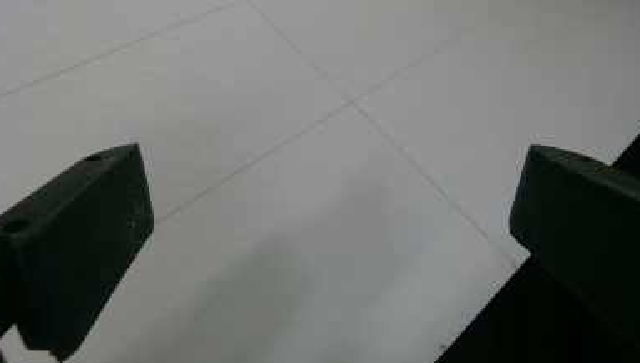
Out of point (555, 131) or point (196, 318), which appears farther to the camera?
point (555, 131)

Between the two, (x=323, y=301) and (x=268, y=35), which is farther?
(x=268, y=35)

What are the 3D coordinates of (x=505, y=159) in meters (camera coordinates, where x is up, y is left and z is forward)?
(0.011, -0.094, 0.186)

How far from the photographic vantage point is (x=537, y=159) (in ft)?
0.27

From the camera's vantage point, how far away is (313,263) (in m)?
0.14

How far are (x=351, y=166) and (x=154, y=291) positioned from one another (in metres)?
0.10

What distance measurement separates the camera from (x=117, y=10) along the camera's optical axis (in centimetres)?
19.0

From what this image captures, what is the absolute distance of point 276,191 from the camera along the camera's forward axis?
0.514ft

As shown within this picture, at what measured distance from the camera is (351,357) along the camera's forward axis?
0.430ft

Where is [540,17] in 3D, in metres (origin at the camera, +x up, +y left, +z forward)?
(0.106, -0.142, 0.239)

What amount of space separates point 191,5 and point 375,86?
0.11 m

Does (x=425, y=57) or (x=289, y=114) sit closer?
(x=289, y=114)

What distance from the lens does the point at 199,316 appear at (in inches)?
5.04

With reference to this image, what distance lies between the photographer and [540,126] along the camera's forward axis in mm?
201

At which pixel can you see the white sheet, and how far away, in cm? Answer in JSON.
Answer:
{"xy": [304, 204], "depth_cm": 15.6}

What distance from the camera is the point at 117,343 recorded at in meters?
0.12

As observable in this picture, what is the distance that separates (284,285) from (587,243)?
0.321ft

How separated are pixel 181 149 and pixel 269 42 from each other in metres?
0.08
